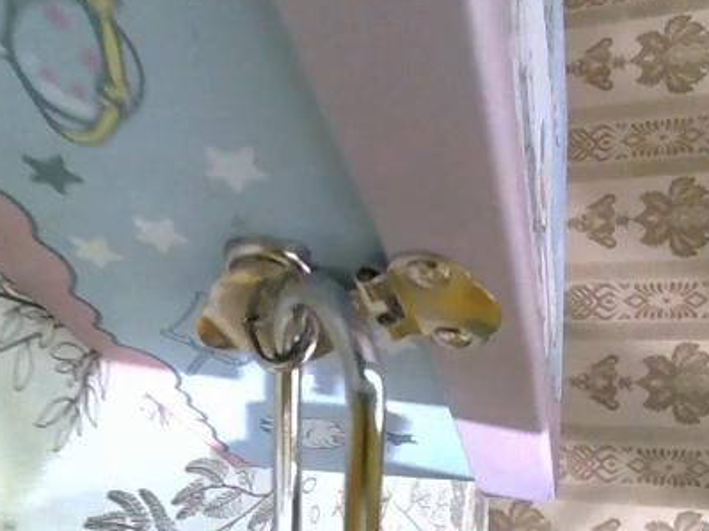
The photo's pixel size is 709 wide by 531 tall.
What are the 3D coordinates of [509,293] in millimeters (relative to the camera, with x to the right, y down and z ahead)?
(17, 3, 77)

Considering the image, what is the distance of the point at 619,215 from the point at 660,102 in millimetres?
103

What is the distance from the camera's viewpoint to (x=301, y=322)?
85mm

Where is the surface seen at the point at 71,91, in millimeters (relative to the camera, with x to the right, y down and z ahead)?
(-27, -16, 65)

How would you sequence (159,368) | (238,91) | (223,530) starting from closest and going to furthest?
(238,91), (159,368), (223,530)

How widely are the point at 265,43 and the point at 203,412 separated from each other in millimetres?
99

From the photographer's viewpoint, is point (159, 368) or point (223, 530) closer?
point (159, 368)

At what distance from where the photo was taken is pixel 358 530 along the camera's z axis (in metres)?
0.081

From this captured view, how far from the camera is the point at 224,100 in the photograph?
0.205 ft

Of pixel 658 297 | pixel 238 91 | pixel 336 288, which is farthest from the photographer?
pixel 658 297

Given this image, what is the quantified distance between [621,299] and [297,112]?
0.599 meters

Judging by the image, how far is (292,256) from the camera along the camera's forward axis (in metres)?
0.082

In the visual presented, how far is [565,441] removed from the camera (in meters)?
0.610

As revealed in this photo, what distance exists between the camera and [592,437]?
0.603 m

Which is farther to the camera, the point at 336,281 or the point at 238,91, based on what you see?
the point at 336,281

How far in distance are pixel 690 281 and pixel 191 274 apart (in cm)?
59.0

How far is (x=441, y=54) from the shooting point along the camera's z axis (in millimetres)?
52

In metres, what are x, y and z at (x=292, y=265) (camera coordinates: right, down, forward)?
(-0.007, 0.000, 0.082)

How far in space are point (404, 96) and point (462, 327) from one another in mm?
34

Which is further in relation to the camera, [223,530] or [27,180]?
[223,530]

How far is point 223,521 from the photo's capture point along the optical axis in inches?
6.18

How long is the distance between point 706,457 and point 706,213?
0.204m

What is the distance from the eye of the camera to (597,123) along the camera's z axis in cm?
63.5
